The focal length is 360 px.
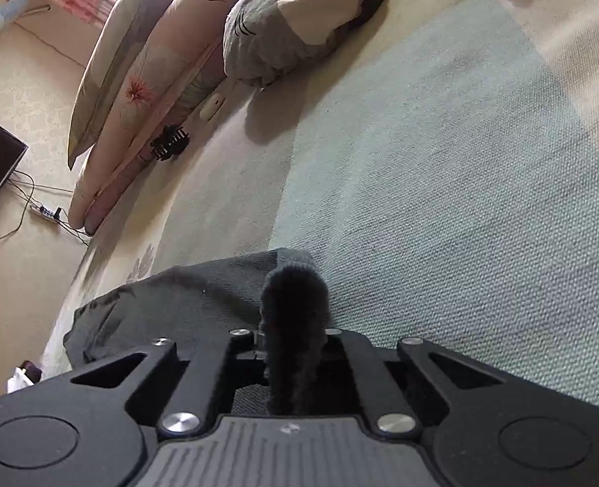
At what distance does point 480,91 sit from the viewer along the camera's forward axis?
0.457 feet

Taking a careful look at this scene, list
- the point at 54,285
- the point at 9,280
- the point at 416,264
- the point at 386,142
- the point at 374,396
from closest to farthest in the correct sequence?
the point at 374,396 < the point at 416,264 < the point at 386,142 < the point at 9,280 < the point at 54,285

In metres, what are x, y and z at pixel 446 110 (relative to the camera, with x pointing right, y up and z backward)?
(0.068, 0.061, -0.151)

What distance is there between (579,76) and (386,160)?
3.92 inches

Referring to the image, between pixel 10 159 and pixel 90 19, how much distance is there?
4.267 ft

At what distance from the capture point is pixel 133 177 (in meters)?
1.058

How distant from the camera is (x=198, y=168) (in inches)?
16.89

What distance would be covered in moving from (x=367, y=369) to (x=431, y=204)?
3.11 inches

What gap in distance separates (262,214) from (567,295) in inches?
7.59

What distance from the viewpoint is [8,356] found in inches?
56.68

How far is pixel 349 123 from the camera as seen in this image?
0.213 m

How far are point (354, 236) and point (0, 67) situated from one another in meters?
2.952

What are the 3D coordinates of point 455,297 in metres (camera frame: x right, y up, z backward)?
(0.049, -0.017, -0.106)

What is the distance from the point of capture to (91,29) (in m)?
2.148

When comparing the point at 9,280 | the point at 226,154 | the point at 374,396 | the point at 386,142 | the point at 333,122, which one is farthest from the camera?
the point at 9,280

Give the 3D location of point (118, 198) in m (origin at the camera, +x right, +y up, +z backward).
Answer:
(-0.637, 0.156, -1.169)

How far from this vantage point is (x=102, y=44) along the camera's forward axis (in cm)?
74.8

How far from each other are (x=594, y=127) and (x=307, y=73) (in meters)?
0.274

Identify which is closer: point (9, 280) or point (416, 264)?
point (416, 264)

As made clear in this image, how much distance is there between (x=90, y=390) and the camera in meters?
0.062

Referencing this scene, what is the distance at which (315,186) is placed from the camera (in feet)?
0.679

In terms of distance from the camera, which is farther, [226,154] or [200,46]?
[200,46]

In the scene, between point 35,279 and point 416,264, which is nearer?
point 416,264
